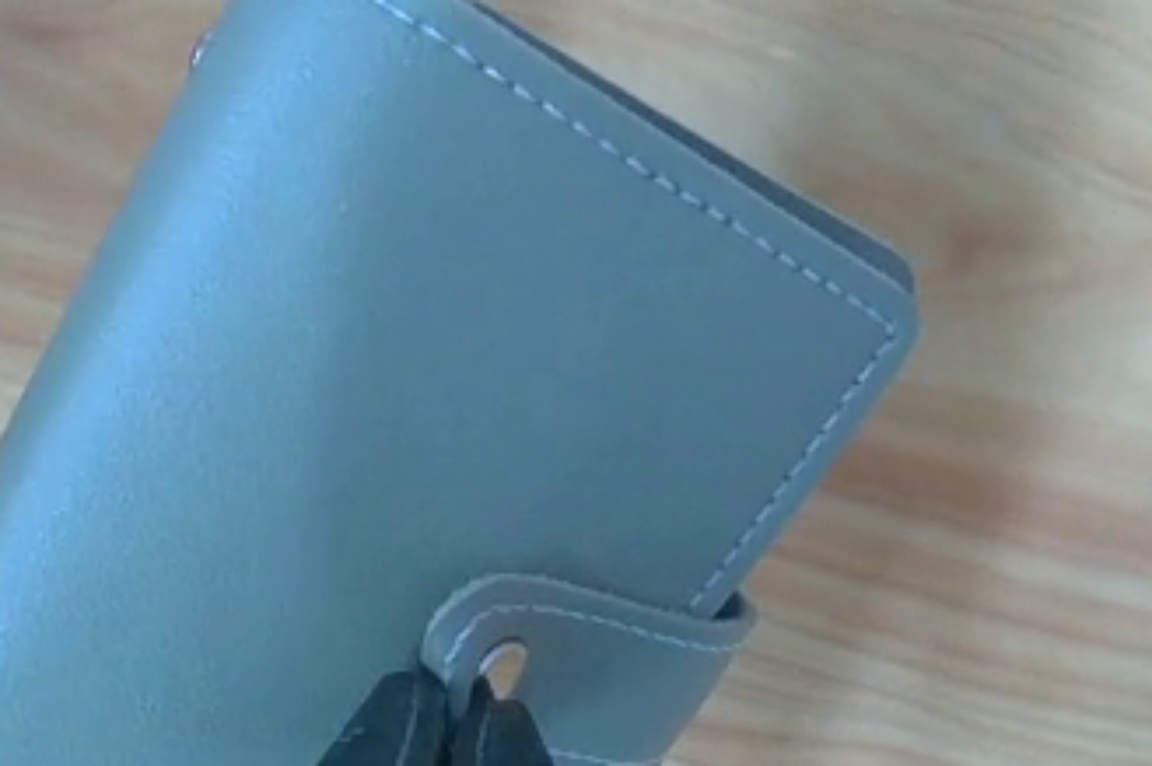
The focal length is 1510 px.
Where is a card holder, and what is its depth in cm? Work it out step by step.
Location: (470, 362)
Endpoints: (36, 368), (676, 730)
Apparent size = √((676 - 36)² + (730 - 368)²) = 735 px
True size ≈ 7.3 cm
Depth = focal length · true size / apparent size = 1510 · 7.3 / 735 = 15.0 cm
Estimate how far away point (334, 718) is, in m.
0.15
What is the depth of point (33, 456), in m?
0.14
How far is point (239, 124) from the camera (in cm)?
13.0
